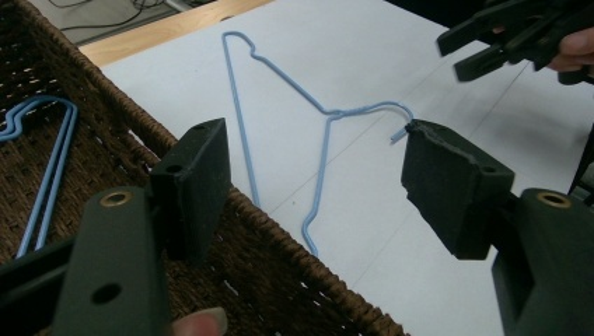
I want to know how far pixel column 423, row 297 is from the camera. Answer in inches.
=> 9.3 in.
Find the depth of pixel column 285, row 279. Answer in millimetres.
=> 144 mm.
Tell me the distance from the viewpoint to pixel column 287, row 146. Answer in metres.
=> 0.322 m.
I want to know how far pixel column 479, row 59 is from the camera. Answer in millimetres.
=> 281 mm.
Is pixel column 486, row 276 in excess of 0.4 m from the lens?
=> No.
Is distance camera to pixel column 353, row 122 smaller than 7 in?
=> No.
